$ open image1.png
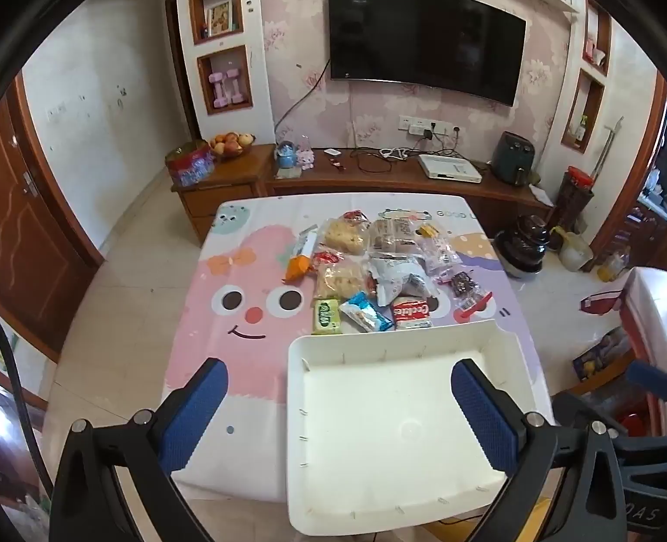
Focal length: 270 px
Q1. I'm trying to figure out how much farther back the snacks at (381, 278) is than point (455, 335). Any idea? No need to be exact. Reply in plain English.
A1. The additional distance from the camera to the snacks at (381, 278), beyond point (455, 335), is 9 cm.

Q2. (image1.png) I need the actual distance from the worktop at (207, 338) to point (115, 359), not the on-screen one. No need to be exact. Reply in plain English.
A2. The actual distance between the worktop at (207, 338) and point (115, 359) is close to 120 cm.

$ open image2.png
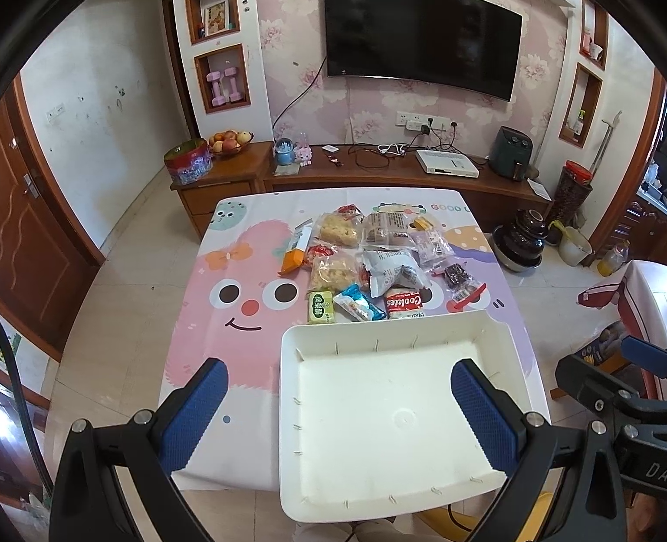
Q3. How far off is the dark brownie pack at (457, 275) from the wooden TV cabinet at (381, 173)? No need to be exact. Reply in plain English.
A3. Measured point to point, the wooden TV cabinet at (381, 173) and the dark brownie pack at (457, 275) are 99 cm apart.

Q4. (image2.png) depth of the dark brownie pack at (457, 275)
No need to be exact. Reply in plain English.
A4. The camera is separated from the dark brownie pack at (457, 275) by 47 cm.

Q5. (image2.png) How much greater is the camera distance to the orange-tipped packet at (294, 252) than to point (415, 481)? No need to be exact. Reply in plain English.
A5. From the camera, the orange-tipped packet at (294, 252) is more distant than point (415, 481) by 23 cm.

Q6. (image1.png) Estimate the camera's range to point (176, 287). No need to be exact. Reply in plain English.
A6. Seen from the camera, point (176, 287) lies at a depth of 134 cm.

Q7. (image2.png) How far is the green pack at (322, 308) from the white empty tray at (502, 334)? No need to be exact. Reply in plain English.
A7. Measured point to point, the green pack at (322, 308) and the white empty tray at (502, 334) are 29 cm apart.

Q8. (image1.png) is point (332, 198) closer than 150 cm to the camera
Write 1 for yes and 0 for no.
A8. 1

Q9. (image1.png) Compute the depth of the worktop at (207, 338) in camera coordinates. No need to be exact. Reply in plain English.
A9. The worktop at (207, 338) is at a depth of 42 cm.

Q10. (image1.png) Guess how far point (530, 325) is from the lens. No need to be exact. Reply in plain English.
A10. Point (530, 325) has a depth from the camera of 112 cm.

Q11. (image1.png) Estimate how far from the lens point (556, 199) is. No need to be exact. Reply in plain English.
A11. The camera depth at point (556, 199) is 135 cm.

